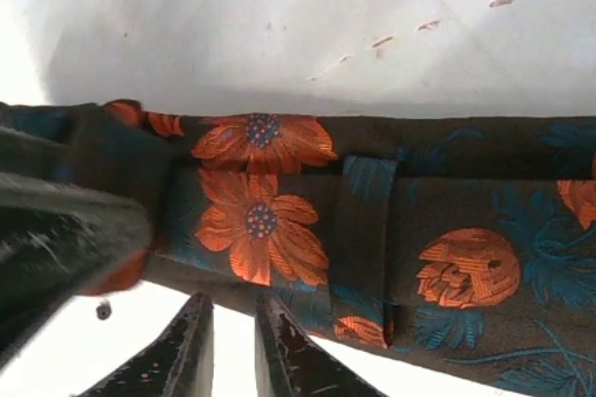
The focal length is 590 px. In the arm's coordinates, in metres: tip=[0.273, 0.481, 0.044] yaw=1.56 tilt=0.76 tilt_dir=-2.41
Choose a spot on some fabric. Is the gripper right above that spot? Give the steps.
Fabric: at (561, 259)
Where the gripper would land: (266, 279)
Offset right in the image ≈ 0.070 m
Offset up in the image ≈ 0.020 m
Image right, in the arm's axes = (cos(yaw), sin(yaw)) = (cos(1.56), sin(1.56)) = (0.011, 1.000)
Image up, in the arm's axes = (-sin(yaw), cos(yaw)) = (-1.000, 0.011)
Move = offset right × image right + offset up × image up = 0.070 × (0.011, 1.000) + 0.020 × (-1.000, 0.011) = (-0.019, 0.070) m
Goal = tip + move = (0.273, 0.481) + (-0.019, 0.070) = (0.254, 0.551) m
Distance to move = √((-0.019)² + 0.070²) = 0.073 m
Lined up (within 0.02 m)? 0.073 ≥ 0.02, so no
